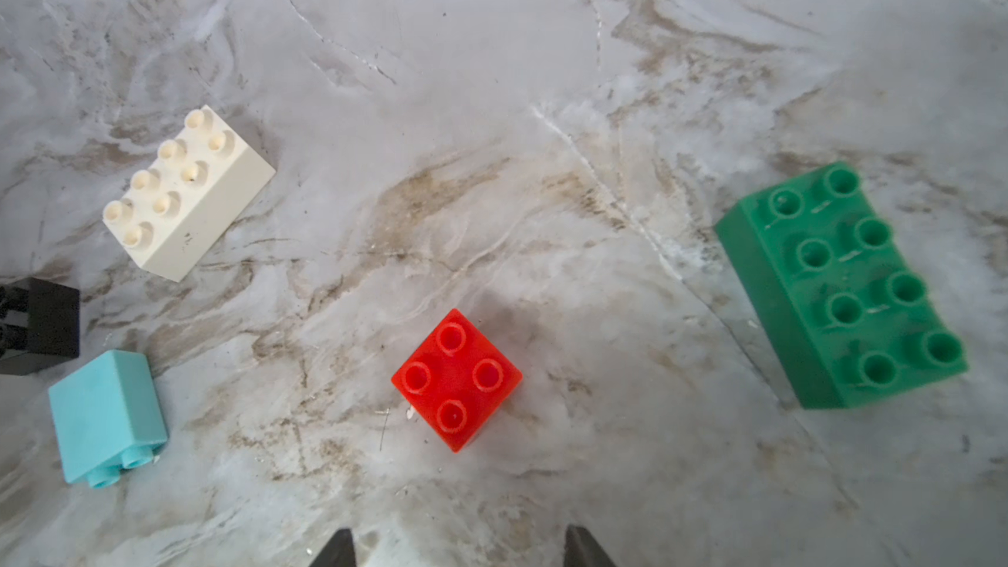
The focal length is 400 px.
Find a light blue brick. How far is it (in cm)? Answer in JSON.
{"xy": [112, 435], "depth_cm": 15.0}
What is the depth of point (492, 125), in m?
0.165
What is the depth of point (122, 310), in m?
0.180
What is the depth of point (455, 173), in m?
0.163
